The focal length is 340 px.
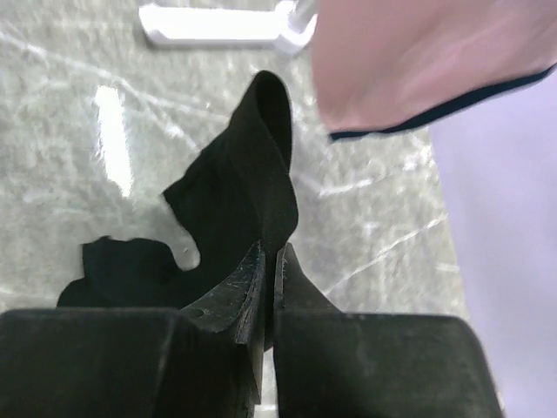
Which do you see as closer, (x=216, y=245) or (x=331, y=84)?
(x=331, y=84)

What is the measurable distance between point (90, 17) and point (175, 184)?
17.6 cm

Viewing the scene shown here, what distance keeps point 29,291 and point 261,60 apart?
339 millimetres

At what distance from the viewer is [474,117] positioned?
1.769ft

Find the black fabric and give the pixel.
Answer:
[252,200]

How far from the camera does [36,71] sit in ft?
0.954

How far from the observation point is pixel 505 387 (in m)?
0.534

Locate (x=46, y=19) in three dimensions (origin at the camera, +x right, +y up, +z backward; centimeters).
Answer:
(-21.3, 16.7, -30.2)

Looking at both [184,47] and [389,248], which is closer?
[184,47]

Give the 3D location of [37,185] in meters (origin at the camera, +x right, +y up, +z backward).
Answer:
(-0.203, 0.018, -0.278)

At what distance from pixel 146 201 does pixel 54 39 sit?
0.538ft

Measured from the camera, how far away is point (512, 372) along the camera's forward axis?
525 millimetres

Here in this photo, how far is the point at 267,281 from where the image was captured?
10.6 centimetres

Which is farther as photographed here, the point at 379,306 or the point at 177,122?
the point at 379,306

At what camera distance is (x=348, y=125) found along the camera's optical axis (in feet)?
0.847

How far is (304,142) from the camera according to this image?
43.8 cm

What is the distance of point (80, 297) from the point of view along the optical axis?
27.6cm

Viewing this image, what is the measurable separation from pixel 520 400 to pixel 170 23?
27.52 inches
